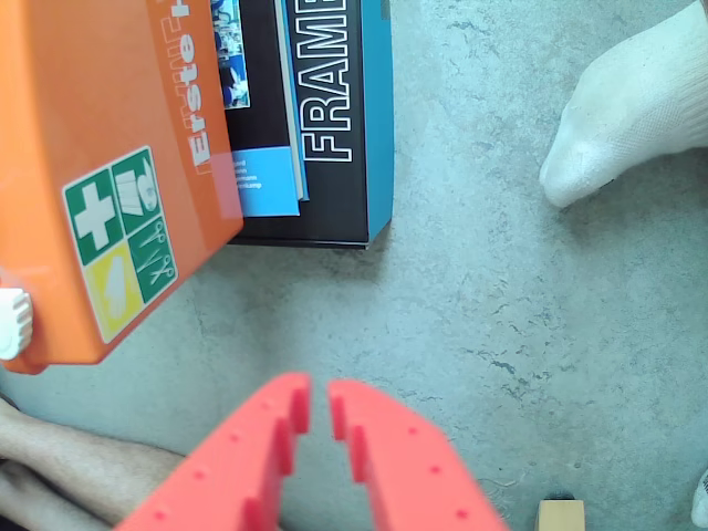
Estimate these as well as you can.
Where in the image do you see an orange box, and how far from the camera (in inches)?
Answer:
<111, 188>, 5.8in
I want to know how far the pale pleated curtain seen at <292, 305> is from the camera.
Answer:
pale pleated curtain not found
What's the depth to the spot at pixel <487, 298>?
Answer:
11.0in
